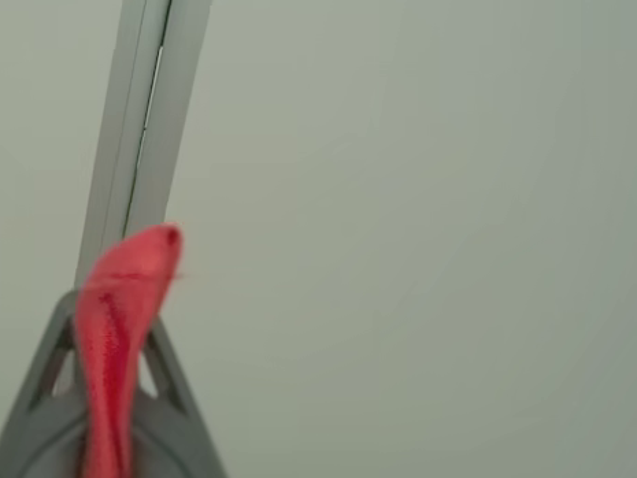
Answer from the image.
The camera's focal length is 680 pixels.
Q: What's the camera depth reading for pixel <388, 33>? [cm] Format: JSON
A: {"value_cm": 55.7}
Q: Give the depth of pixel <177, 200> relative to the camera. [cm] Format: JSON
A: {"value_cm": 57.3}
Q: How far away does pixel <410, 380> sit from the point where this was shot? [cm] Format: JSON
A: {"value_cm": 62.2}
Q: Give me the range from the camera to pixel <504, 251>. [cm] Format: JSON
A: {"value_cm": 60.1}
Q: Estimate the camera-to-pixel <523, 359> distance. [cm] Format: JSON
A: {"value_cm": 62.3}
